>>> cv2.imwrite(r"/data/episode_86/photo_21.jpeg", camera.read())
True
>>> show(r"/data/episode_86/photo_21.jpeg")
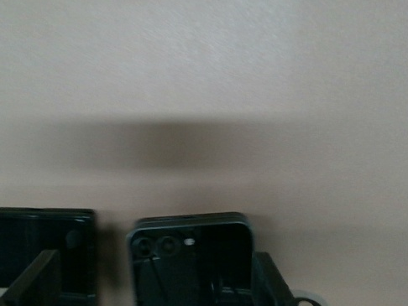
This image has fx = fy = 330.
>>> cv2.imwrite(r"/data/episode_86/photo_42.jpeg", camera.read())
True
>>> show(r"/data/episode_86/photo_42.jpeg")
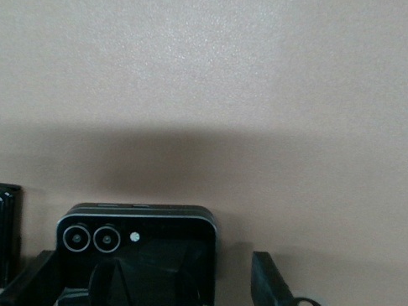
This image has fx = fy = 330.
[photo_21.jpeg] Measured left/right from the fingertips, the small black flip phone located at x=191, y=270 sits 0.02 m right.
